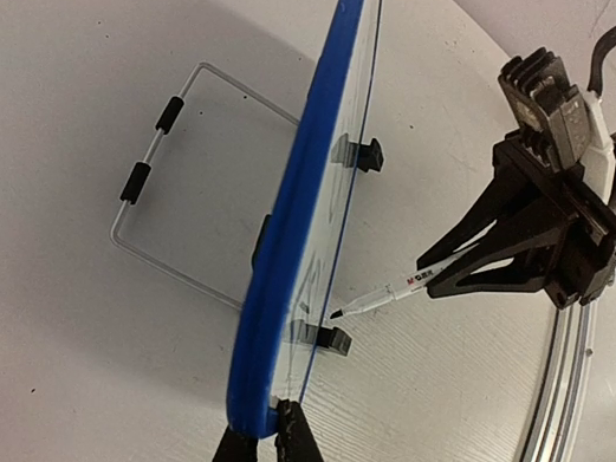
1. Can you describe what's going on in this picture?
A black robotic gripper holds a slim white pen with a dark tip near a blue-edged upright panel on a pale surface, with a bent wire frame lying behind it.
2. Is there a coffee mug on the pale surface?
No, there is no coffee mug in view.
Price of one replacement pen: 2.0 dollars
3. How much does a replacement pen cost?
A replacement pen costs 2.0 dollars.
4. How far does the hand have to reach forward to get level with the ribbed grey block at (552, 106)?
Around 3 inches.
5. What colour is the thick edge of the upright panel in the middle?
Bright blue.
